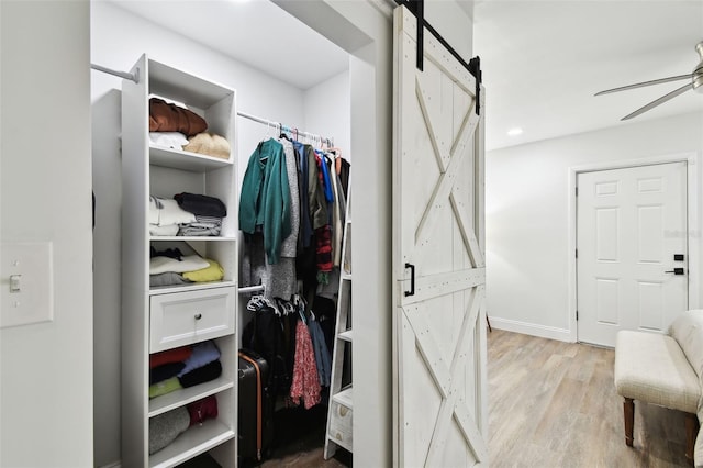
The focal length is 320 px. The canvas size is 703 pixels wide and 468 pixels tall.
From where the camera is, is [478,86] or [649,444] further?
[649,444]

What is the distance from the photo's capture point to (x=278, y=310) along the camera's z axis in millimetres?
2090

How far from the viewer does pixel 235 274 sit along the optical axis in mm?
1768

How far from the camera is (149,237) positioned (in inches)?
58.0

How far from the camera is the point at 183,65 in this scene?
1.99m

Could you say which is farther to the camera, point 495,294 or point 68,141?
point 495,294

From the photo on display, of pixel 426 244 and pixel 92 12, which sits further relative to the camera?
pixel 92 12

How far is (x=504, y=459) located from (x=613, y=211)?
3114mm

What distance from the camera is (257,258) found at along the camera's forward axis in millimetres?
2127

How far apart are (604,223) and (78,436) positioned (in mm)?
4640

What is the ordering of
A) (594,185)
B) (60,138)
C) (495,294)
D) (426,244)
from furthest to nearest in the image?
(495,294) > (594,185) > (426,244) > (60,138)

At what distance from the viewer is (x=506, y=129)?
3656 millimetres

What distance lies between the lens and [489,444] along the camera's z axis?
82.1 inches

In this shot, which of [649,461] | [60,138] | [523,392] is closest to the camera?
[60,138]

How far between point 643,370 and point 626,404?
238 millimetres

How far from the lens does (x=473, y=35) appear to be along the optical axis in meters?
1.99

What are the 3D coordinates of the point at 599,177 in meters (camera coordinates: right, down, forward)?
(2.85, -0.65, 3.73)

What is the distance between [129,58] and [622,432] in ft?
12.5

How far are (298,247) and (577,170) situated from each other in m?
3.61

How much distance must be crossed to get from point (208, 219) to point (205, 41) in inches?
46.0

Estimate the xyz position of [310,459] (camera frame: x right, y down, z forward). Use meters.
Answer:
(-0.24, 1.31, 1.89)

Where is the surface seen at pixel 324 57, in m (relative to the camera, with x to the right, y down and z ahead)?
(-0.19, -1.21, 2.23)

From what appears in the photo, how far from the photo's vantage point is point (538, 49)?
2115 mm
